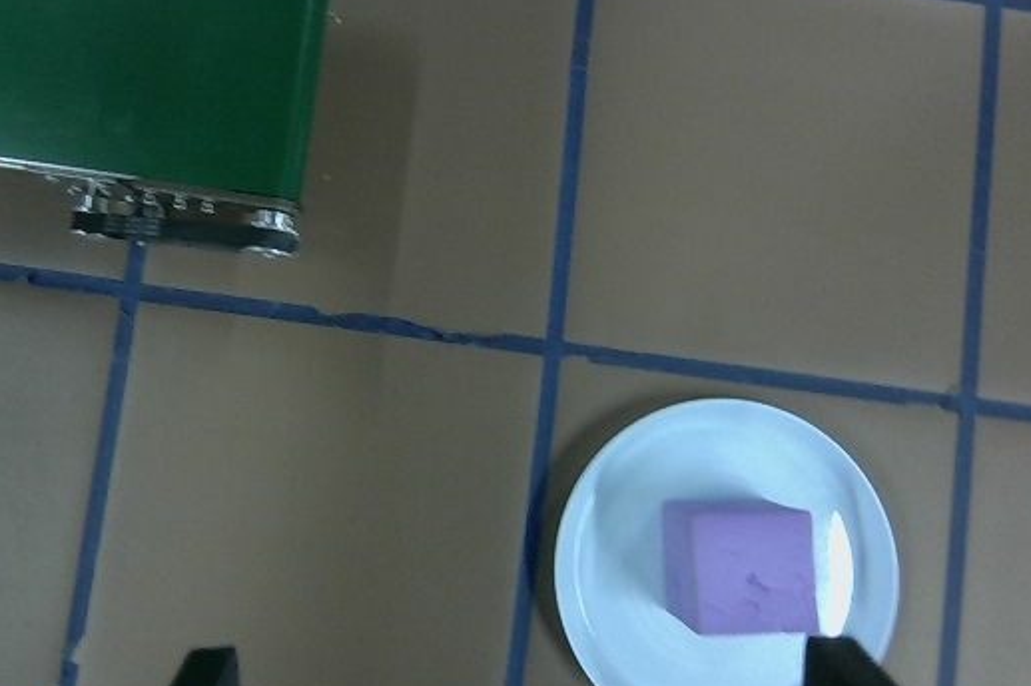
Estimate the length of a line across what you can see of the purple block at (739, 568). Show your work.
True size ≈ 7.7 cm
Edge pixels: (665, 568), (814, 568)
Size in the image = 814 − 665 = 149 px
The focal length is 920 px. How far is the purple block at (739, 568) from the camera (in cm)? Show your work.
Distance from the camera = focal length × true size / size in the image = 920 × 7.7 / 149 = 47.5 cm
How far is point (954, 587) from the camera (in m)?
0.52
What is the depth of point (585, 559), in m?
0.51
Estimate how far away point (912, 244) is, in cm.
53.7
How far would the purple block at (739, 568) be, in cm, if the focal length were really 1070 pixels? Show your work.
Distance from the camera = focal length × true size / size in the image = 1070 × 7.7 / 149 = 55.3 cm
